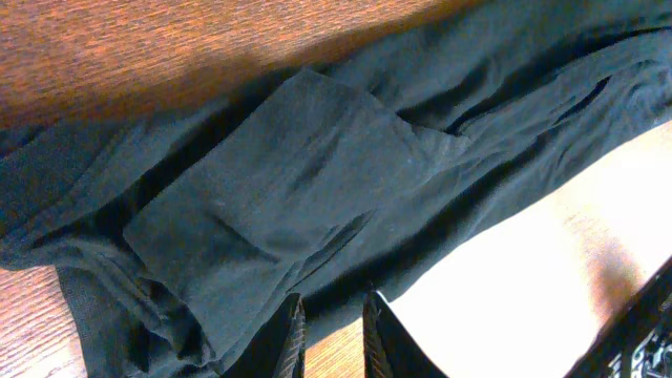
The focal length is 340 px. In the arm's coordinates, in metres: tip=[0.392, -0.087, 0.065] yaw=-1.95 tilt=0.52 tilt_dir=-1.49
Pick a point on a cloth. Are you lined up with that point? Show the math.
Cloth: pixel (307, 189)
Going straight down, the gripper lands at: (263, 229)
Gap right in the image ≈ 0.022 m
Gap up in the image ≈ 0.016 m
Image right, in the arm's axes = (cos(yaw), sin(yaw)) = (cos(-1.95), sin(-1.95)) = (-0.370, -0.929)
Image up, in the arm's axes = (-sin(yaw), cos(yaw)) = (0.929, -0.370)
Move = gap right × image right + gap up × image up = 0.022 × (-0.370, -0.929) + 0.016 × (0.929, -0.370) = (0.007, -0.026) m
New position = tip + move = (0.392, -0.087) + (0.007, -0.026) = (0.399, -0.113) m
Length of the move = √(0.007² + (-0.026)²) = 0.027 m
Lined up (within 0.02 m)? 0.027 ≥ 0.02, so no
